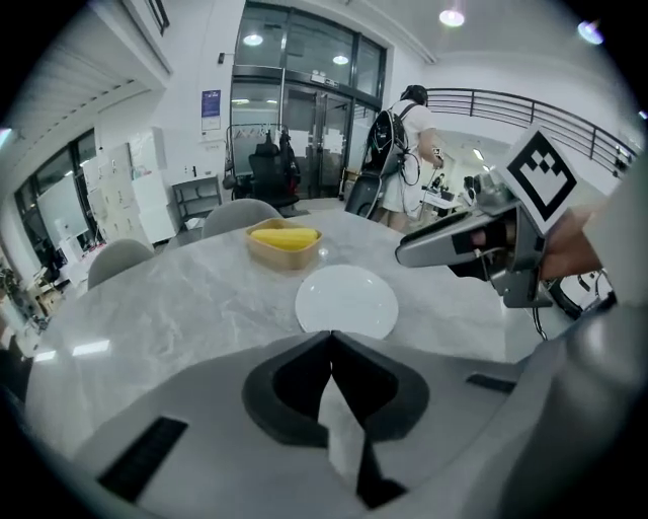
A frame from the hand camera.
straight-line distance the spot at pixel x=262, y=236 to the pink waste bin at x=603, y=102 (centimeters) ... Not in view.
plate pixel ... x=347, y=300
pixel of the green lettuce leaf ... Not visible.
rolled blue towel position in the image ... Not in frame.
